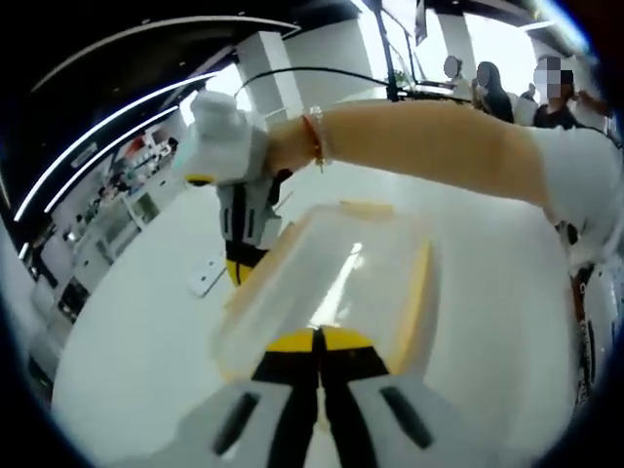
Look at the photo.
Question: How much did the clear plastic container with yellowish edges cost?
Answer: Can't tell from the photo.

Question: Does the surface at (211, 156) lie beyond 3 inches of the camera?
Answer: Yes

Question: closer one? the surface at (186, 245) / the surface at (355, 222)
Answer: The surface at (355, 222)

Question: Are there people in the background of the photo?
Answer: Yes, at the upper right.

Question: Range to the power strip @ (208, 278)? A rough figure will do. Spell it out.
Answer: Twelve inches

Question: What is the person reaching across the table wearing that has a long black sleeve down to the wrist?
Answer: The sleeve is white and short; the forearm is bare.

